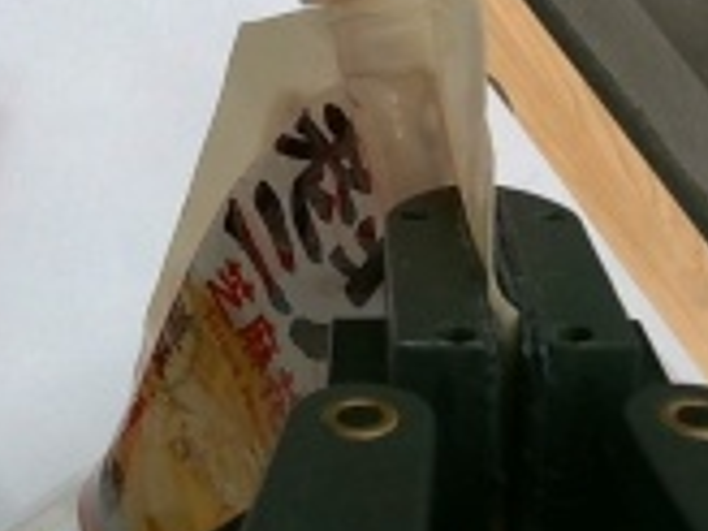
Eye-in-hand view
Under 3 centimeters from the camera, the spot at (416, 494)?
No.
For this image, determine the depth of the spouted pouch @ (291, 274). Use cm.
13.8
delta depth the spot at (572, 196) vs the spot at (343, 179) (cm)?
35.5
Quick one: depth of the spot at (166, 45) (cm)?
37.6
From where this photo was taken, how far away is the spot at (524, 468) (cm)?
8.1
